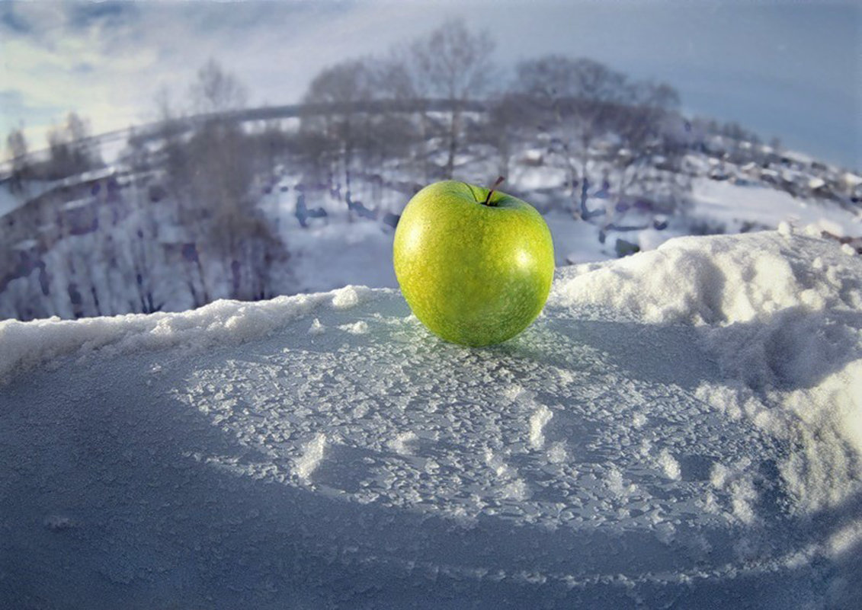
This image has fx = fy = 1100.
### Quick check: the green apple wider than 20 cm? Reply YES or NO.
NO

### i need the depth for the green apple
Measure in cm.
50.3 cm

